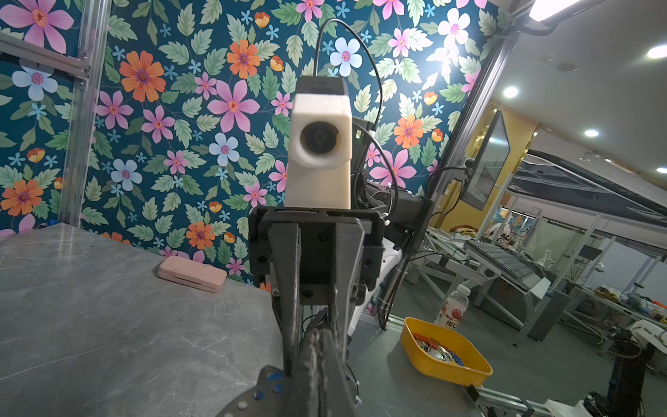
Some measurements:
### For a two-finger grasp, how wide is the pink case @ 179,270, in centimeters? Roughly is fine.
6 centimeters

